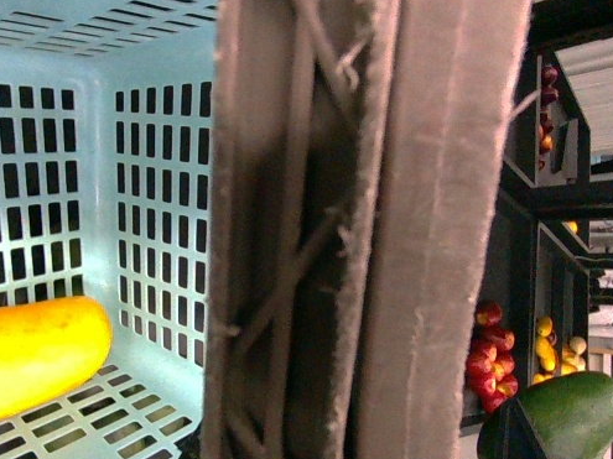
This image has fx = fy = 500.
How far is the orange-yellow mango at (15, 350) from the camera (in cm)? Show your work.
True size ~ 6.2 cm
Edges: (5, 306), (30, 408)
Size in the image = sqrt((30 - 5)**2 + (408 - 306)**2) = 105 px
Distance from the camera = focal length * true size / size in the image = 500 * 6.2 / 105 = 29.5 cm
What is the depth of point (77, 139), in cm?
32.5
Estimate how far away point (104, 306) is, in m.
0.359
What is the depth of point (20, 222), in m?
0.308
